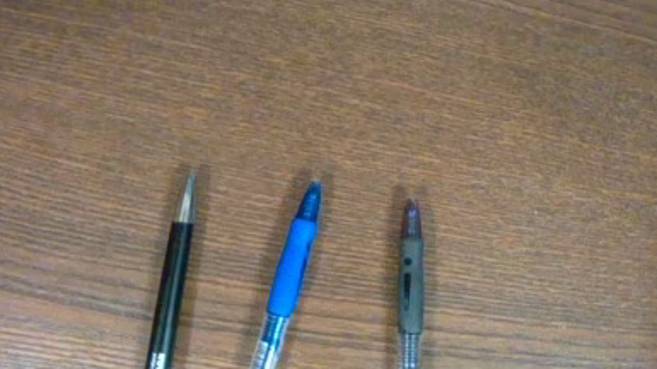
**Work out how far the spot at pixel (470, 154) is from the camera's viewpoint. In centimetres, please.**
~24.3 cm

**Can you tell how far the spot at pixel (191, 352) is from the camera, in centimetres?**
~23.8 cm

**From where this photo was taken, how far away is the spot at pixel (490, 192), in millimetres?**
~241 mm

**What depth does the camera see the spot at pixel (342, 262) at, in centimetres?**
~24.0 cm

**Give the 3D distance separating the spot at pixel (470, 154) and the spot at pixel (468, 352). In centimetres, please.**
~8.8 cm

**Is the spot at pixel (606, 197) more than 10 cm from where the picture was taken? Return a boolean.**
True

